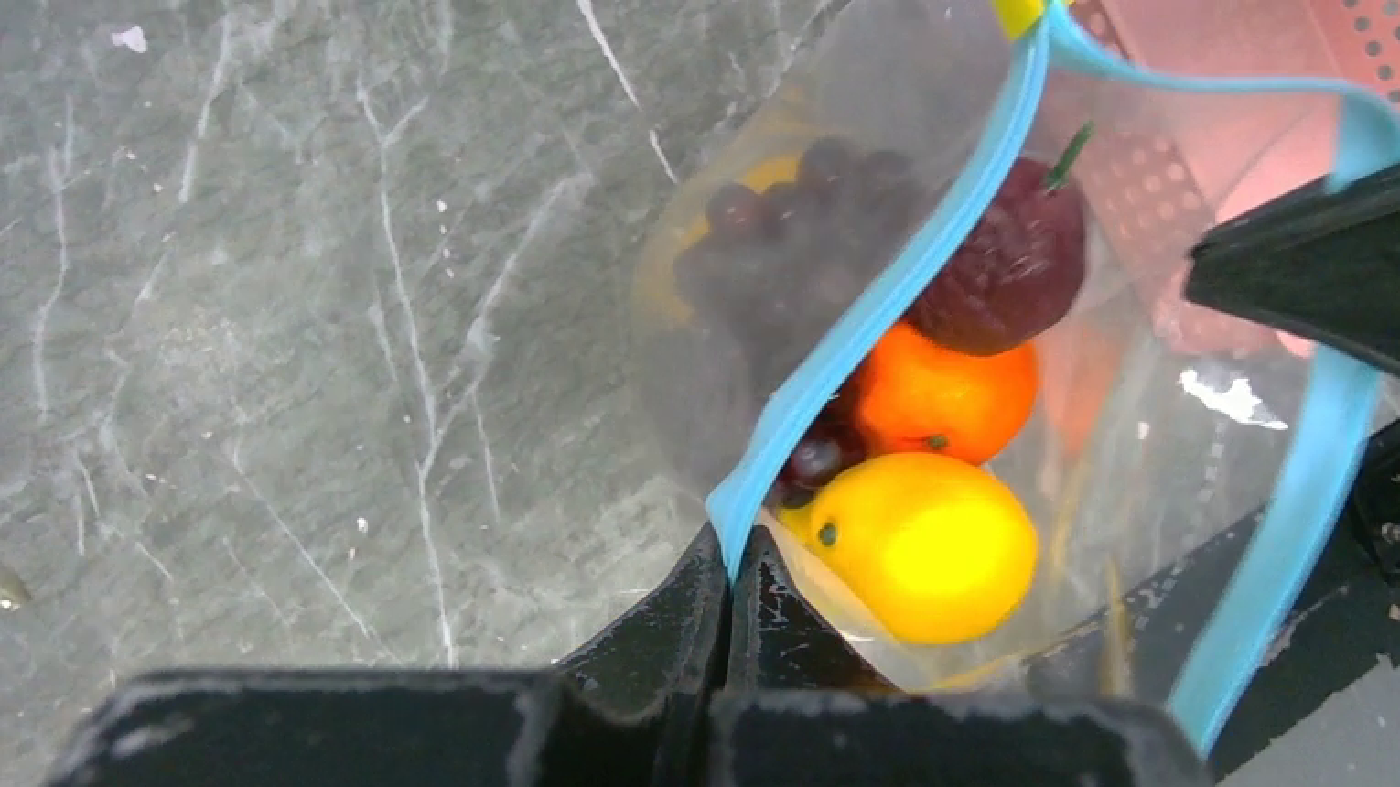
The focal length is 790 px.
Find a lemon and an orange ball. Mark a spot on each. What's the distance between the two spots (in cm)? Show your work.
Lemon: at (919, 529), depth ≈ 23.1 cm
Orange ball: at (945, 401), depth ≈ 24.6 cm
Difference in the image plane ≈ 4.0 cm
Depth difference = 24.6 - 23.1 = 1.5 cm
Distance = √(difference in the image plane² + depth difference²) = √(4.0² + 1.5²) = 4.3 cm
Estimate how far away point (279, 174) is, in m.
0.34
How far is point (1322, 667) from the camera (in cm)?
44.2
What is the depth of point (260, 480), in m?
0.33
